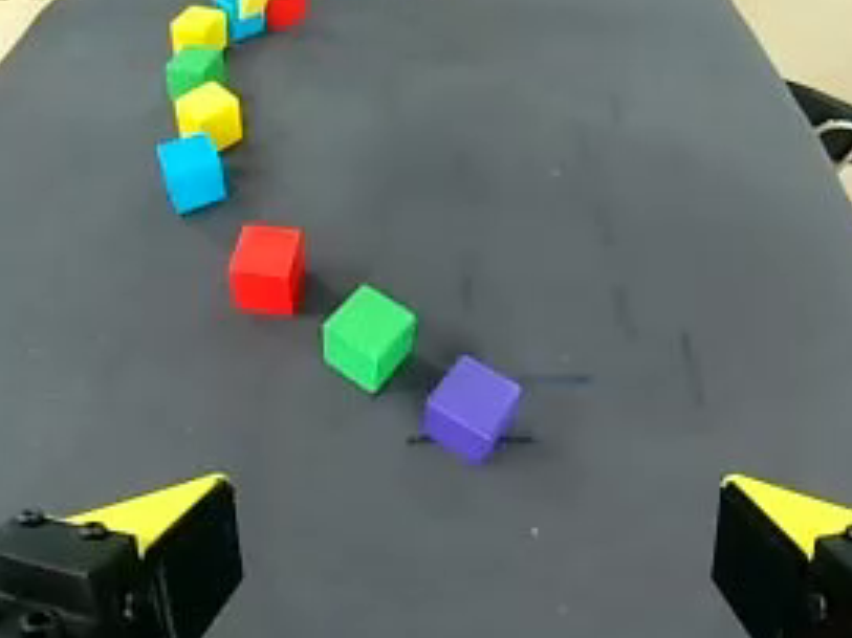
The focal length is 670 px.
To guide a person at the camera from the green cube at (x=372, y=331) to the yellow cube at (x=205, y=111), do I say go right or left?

left

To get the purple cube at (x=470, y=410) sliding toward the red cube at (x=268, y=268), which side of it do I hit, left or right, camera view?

right

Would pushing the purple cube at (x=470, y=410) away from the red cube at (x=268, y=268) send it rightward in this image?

yes

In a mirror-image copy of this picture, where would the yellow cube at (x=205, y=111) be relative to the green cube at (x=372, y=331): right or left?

right

